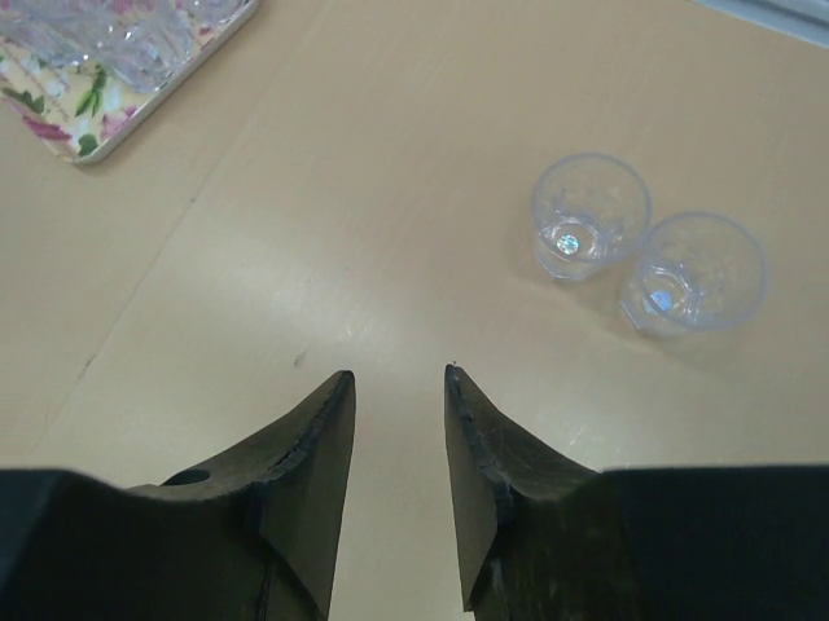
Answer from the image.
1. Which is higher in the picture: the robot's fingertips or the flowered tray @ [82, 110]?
The flowered tray @ [82, 110]
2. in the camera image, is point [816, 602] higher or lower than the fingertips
Lower
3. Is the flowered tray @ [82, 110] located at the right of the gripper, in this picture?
No
